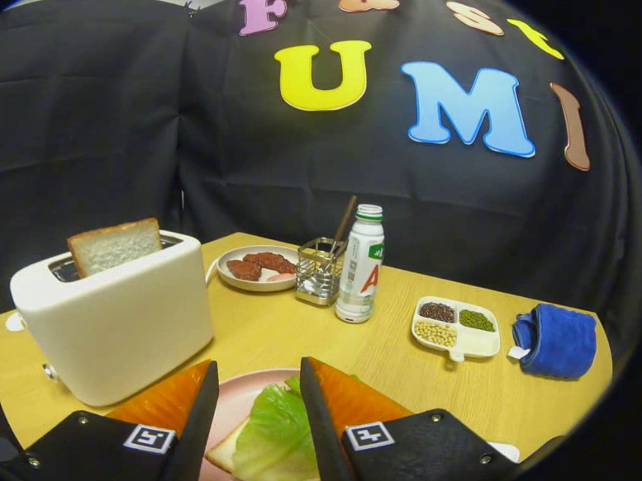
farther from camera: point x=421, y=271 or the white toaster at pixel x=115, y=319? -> Point x=421, y=271
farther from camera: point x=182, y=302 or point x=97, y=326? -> Point x=182, y=302
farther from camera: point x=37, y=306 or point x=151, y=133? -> Point x=151, y=133
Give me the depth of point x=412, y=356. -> 34.6 cm
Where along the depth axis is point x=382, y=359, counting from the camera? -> 34.1 cm
